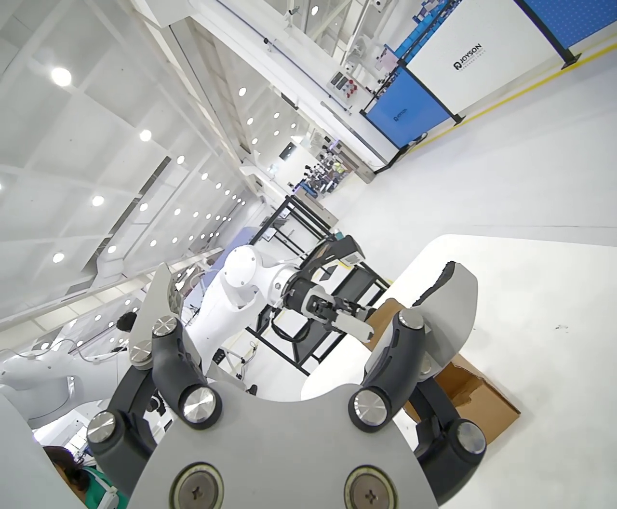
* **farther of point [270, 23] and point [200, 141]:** point [200, 141]
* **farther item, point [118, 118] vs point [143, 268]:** point [143, 268]
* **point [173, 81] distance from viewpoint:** 3.7 metres
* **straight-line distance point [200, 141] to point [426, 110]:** 4.4 metres
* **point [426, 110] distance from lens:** 3.1 metres
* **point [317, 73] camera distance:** 3.5 metres
